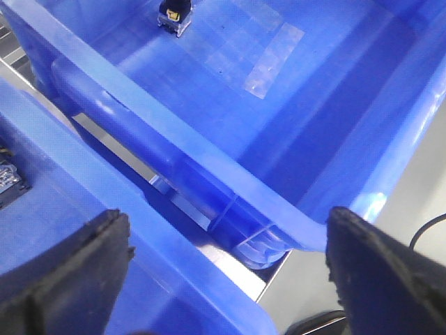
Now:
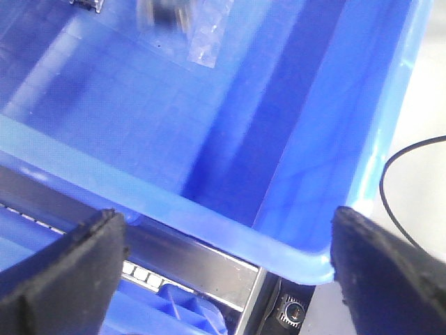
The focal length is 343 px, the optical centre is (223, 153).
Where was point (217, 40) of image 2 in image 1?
[271, 78]
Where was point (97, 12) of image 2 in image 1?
[178, 36]
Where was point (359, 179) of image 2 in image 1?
[378, 175]
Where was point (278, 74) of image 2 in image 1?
[320, 116]
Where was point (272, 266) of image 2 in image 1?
[282, 223]
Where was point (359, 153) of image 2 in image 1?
[382, 154]
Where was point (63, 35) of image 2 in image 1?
[145, 48]
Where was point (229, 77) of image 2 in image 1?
[275, 109]
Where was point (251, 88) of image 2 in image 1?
[293, 123]
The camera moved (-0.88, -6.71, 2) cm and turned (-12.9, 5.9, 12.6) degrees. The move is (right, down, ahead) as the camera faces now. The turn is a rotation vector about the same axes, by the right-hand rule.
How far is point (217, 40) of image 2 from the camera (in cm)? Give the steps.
In image 1: (271, 78)
Lens distortion: small
With the camera's turn undone = (271, 78) rotated by (12.9, -5.9, -12.6) degrees = (210, -13)
Disparity in y = -13 - 40 = -53 px
Pixels from centre = -13 - 153 = -166 px
Depth = (focal length * move down - pixels from centre * move ahead) / disparity = (343 * (-6.71) - (-166) * 2) / (-53) = (-2301.53 - (-332)) / (-53) = -1969.53 / (-53) = 37.2 cm
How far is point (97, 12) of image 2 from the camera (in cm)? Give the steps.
In image 1: (178, 36)
Lens distortion: small
With the camera's turn undone = (178, 36) rotated by (12.9, -5.9, -12.6) degrees = (97, -44)
Disparity in y = -44 - 12 = -56 px
Pixels from centre = -44 - 153 = -197 px
Depth = (focal length * move down - pixels from centre * move ahead) / disparity = (343 * (-6.71) - (-197) * 2) / (-56) = (-2301.53 - (-394)) / (-56) = -1907.53 / (-56) = 34.1 cm
